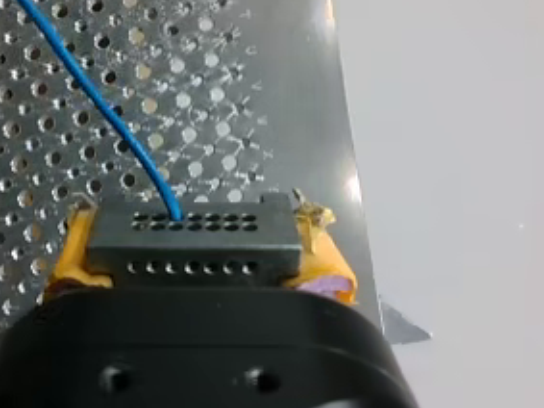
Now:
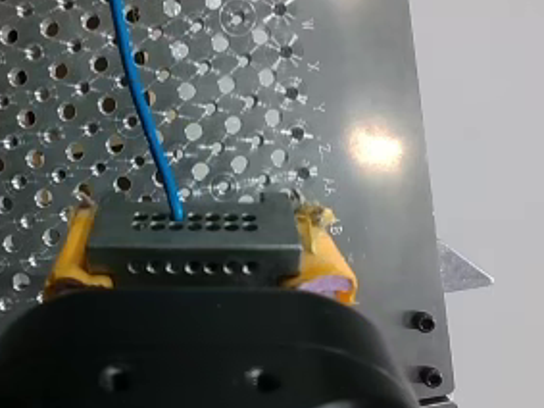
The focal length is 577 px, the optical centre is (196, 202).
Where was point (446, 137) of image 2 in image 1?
[382, 182]
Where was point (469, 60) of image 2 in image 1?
[400, 117]
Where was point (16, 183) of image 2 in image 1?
[8, 220]
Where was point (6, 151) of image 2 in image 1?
[0, 193]
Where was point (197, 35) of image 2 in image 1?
[165, 96]
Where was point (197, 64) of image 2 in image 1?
[165, 120]
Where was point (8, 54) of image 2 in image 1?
[4, 111]
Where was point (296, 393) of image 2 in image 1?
on the gripper
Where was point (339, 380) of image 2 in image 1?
on the gripper
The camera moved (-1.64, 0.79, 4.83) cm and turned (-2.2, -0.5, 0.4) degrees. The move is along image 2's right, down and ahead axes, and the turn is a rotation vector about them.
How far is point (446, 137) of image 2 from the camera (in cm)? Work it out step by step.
Match in image 1: (382, 182)
Lens distortion: small
Corrected for the turn = (382, 182) rotated by (2.2, 0.5, -0.4) degrees = (388, 158)
Disparity in x = 388 - 446 = -58 px
Pixels from centre = 388 - 196 = 192 px
Depth = (focal length * move right - pixels from centre * move ahead) / disparity = (577 * (-1.64) - 192 * 4.83) / (-58) = (-946.28 - 927.36) / (-58) = -1873.64 / (-58) = 32.3 cm
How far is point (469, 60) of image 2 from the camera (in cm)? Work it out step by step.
Match in image 1: (400, 117)
Lens distortion: small
Corrected for the turn = (400, 117) rotated by (2.2, 0.5, -0.4) degrees = (406, 92)
Disparity in x = 406 - 469 = -63 px
Pixels from centre = 406 - 196 = 210 px
Depth = (focal length * move right - pixels from centre * move ahead) / disparity = (577 * (-1.64) - 210 * 4.83) / (-63) = (-946.28 - 1014.3) / (-63) = -1960.58 / (-63) = 31.1 cm
